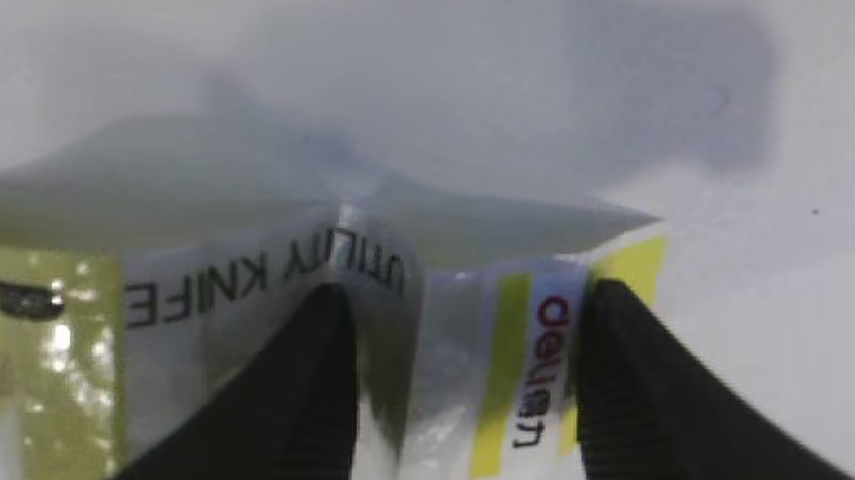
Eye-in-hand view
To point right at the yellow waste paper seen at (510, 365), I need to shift 0.6 centimeters right and 0.2 centimeters down.
